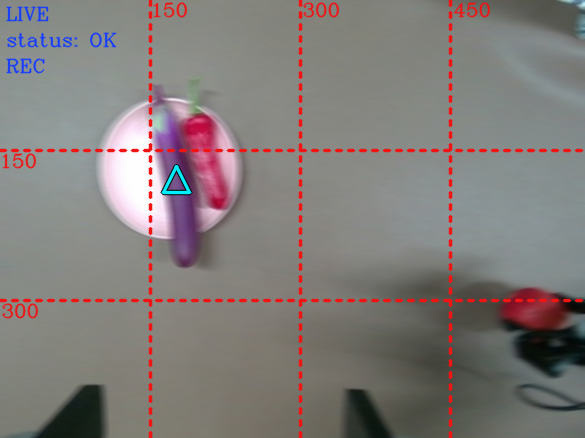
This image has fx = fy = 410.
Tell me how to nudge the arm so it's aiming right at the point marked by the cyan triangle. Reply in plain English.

Getting the TCP in line with the point marked by the cyan triangle takes 9.0 cm to the left and 13.3 cm up.

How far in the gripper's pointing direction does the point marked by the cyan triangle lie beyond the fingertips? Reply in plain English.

Depth-wise, along the approach, the point marked by the cyan triangle lies in front of the fingers by 40.1 cm.

